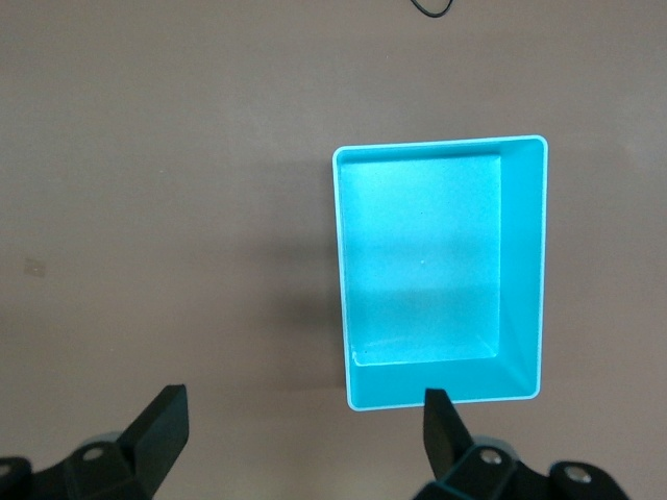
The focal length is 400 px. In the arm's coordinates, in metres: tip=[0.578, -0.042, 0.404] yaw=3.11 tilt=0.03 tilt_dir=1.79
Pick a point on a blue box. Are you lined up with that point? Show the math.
Blue box: pixel (441, 221)
Spot straight below the gripper: (323, 253)
Error right in the image ≈ 0.164 m
Error up in the image ≈ 0.043 m
Image right, in the arm's axes = (cos(yaw), sin(yaw)) = (cos(3.11), sin(3.11)) = (-1.000, 0.032)
Image up, in the arm's axes = (-sin(yaw), cos(yaw)) = (-0.032, -1.000)
Move = error right × image right + error up × image up = 0.164 × (-1.000, 0.032) + 0.043 × (-0.032, -1.000) = (-0.165, -0.038) m
Goal = tip + move = (0.578, -0.042) + (-0.165, -0.038) = (0.413, -0.080) m
Distance to move = √((-0.165)² + (-0.038)²) = 0.169 m
Lined up (within 0.02 m)? 0.169 ≥ 0.02, so no
